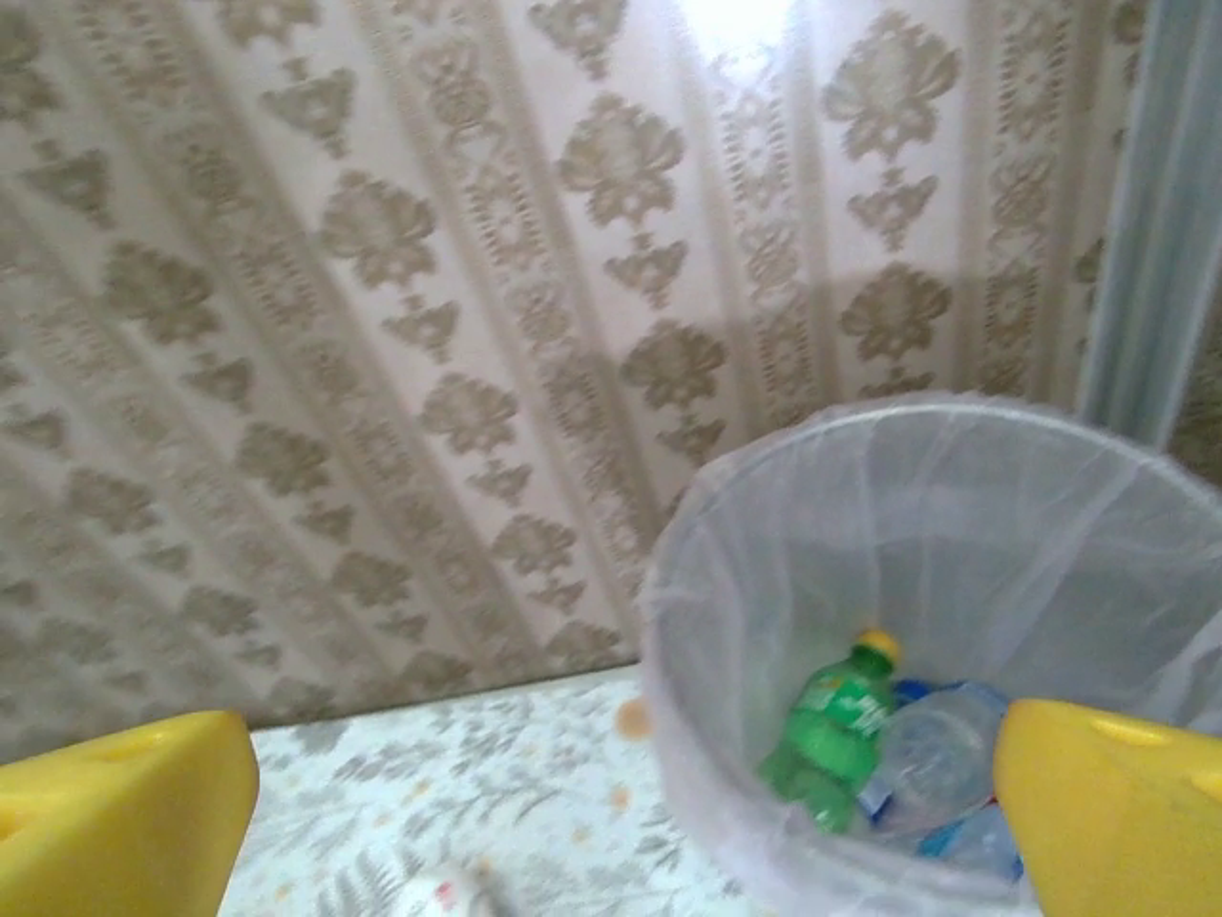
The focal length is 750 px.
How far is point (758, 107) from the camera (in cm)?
38.1
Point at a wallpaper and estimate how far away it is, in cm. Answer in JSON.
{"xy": [396, 297], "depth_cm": 44.3}
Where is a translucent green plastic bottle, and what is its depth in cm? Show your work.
Location: (825, 759)
Edges: (798, 700), (875, 742)
Size in pixels = √((875 − 798)² + (742 − 700)²) = 88 px
Real size ≈ 5.4 cm
Distance from the camera = focal length × real size / size in pixels = 750 × 5.4 / 88 = 46.0 cm
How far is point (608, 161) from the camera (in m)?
0.396
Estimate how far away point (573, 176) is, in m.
0.400
